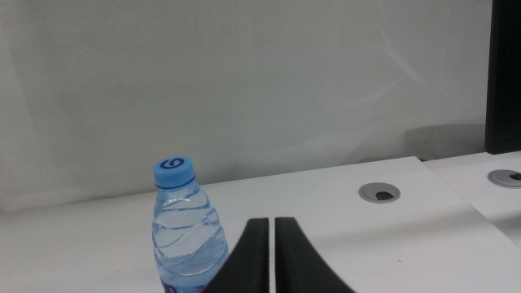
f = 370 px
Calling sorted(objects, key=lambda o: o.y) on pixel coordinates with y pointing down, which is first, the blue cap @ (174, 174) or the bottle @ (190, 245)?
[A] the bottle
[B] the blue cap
B
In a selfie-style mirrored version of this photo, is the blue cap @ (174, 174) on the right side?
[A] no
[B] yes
B
